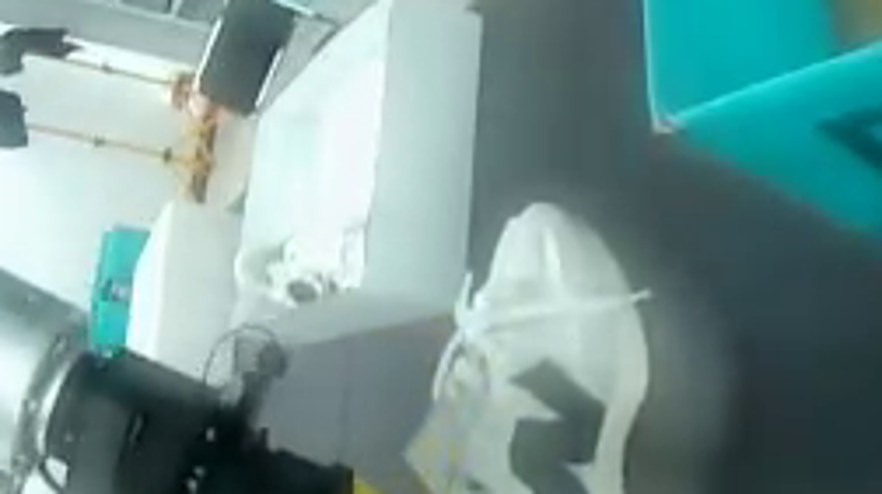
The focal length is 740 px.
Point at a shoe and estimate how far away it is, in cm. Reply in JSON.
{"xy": [544, 366], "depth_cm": 44.5}
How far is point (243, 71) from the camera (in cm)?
171.9
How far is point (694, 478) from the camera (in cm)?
41.0
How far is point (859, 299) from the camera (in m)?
0.34
